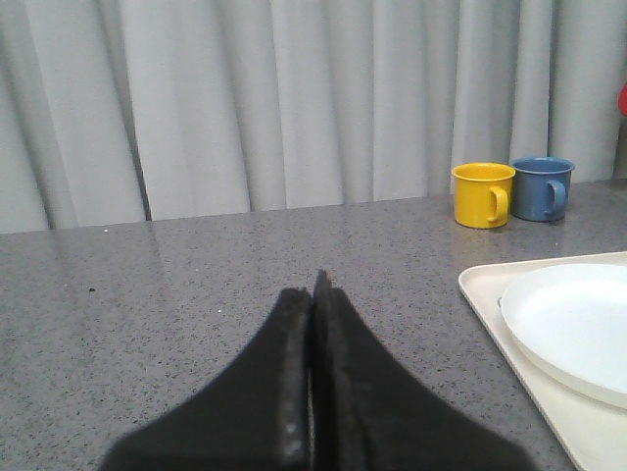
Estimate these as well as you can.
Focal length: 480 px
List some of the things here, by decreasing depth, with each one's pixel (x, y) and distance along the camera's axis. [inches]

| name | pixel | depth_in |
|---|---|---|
| blue mug | [541, 185] | 24.1 |
| yellow mug | [483, 190] | 23.8 |
| white plate | [570, 320] | 16.7 |
| beige tray | [593, 433] | 12.1 |

